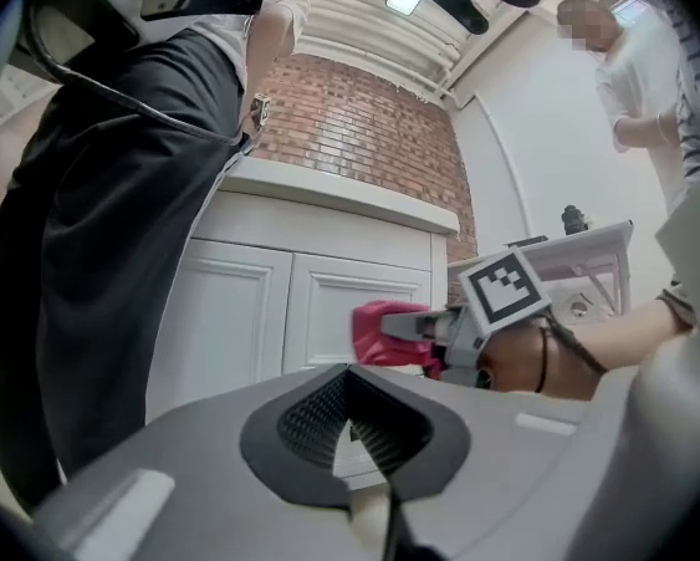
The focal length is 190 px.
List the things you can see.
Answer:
I can see white cabinets, a brick wall, a pink item in a gripper, a black-and-white marker, a white table and people.
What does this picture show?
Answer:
A hand-held gripper with a square black-and-white marker holds a pink cloth-like item in front of white cabinets, with people standing nearby.
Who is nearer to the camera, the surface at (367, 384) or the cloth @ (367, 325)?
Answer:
Going with the surface at (367, 384).
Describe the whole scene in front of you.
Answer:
I'm looking through a wide-angle lens at white cabinets below a red brick wall, with my own dark gripper jaws at the bottom of the view. Someone's arm on the right is by another gripper that has a square marker and holds something soft and pink. A person in dark trousers stands on the left, and someone in a white top is in the background on the right.
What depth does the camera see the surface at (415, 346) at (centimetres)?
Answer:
Estimated at 22.4 centimetres.
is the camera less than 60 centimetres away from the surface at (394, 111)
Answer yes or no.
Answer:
No.
